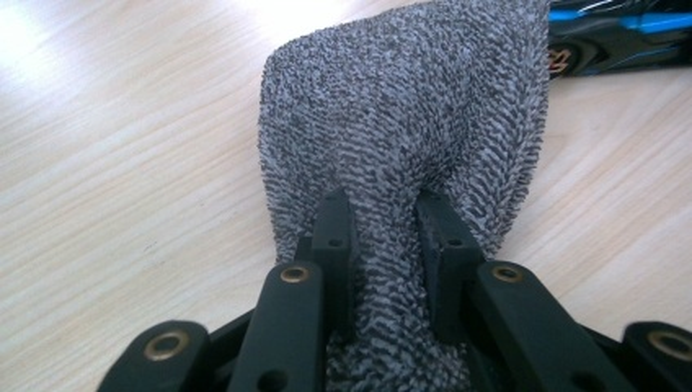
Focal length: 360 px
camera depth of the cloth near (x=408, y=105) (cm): 9.5
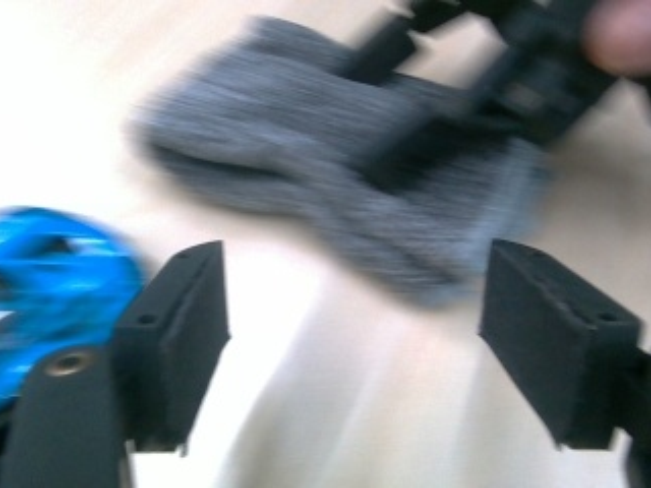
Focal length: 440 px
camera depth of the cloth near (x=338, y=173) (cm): 16.0
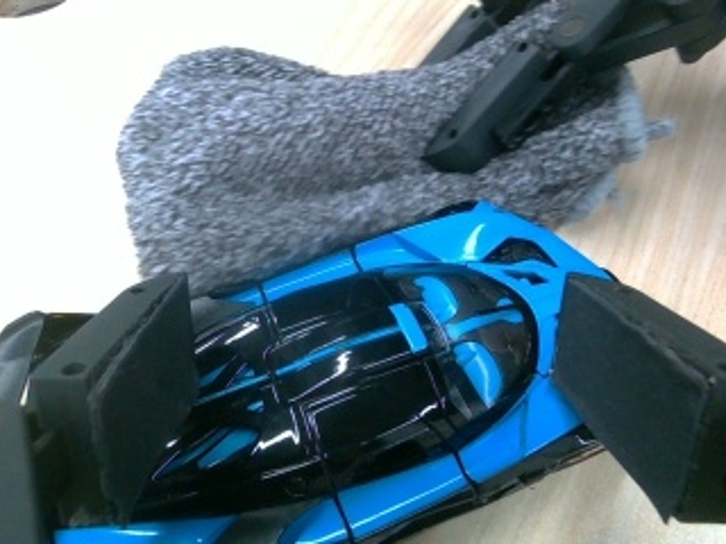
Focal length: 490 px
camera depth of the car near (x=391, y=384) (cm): 9.8
